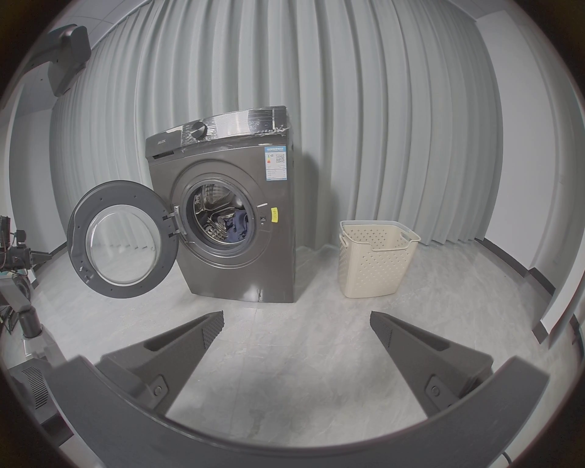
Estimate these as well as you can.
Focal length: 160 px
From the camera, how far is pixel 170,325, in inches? 23.5 in from the camera.
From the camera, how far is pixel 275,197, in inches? 20.8 in from the camera.
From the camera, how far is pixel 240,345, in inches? 22.0 in from the camera.
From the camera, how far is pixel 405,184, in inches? 39.9 in from the camera.
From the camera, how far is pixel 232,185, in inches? 20.4 in from the camera.
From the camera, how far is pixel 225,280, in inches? 28.0 in from the camera.
